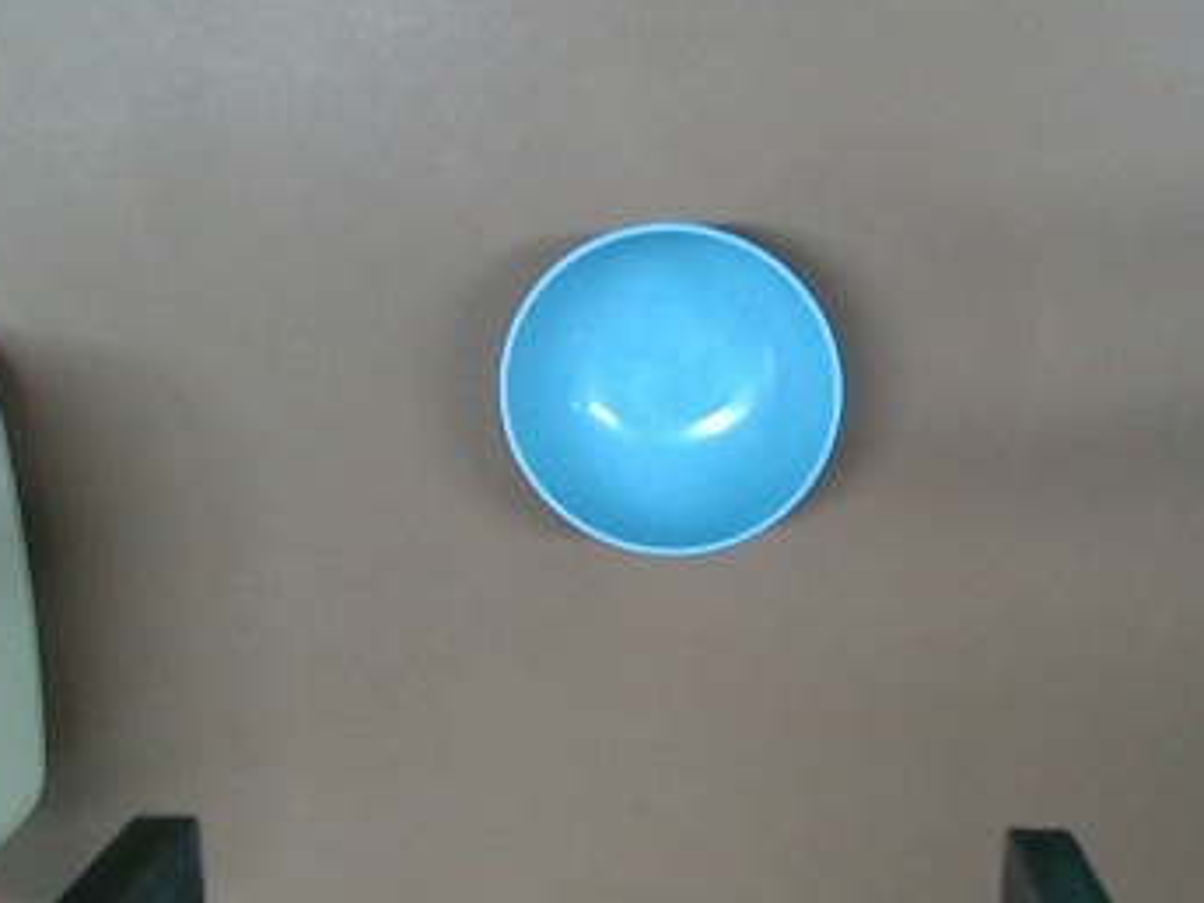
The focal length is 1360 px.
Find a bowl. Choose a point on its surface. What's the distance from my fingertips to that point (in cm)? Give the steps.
Where the fingertips would meet: at (604, 902), depth ~ 16.4 cm
Bowl: at (666, 365), depth ~ 58.6 cm
Forward = object depth - fingertip depth = 58.6 - 16.4 = 42.2 cm
Right of the fingertips ~ 0.0 cm
Down from the fingertips ~ -7.3 cm
Total distance = sqrt(forward**2 + right**2 + down**2) = sqrt(42.2**2 + 0.0**2 + (-7.3)**2) = 42.8 cm
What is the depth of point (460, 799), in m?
0.641
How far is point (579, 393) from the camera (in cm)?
58.3
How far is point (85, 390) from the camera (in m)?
0.601
